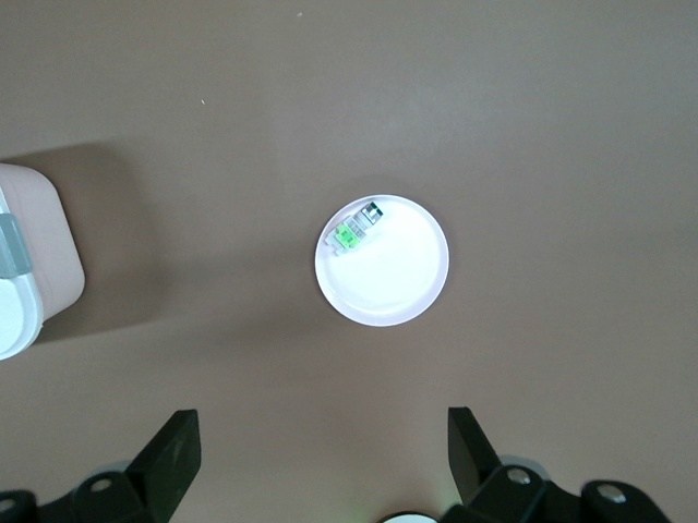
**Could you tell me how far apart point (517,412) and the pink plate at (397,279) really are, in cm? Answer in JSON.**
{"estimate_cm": 28.9}

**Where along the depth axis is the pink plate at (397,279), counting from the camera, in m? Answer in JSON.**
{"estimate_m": 0.602}

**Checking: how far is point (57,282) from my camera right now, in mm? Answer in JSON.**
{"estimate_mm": 513}

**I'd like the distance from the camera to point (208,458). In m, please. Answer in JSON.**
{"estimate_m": 0.655}

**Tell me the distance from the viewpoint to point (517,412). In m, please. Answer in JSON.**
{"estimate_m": 0.653}

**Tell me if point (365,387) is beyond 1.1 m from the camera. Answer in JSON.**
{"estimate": false}

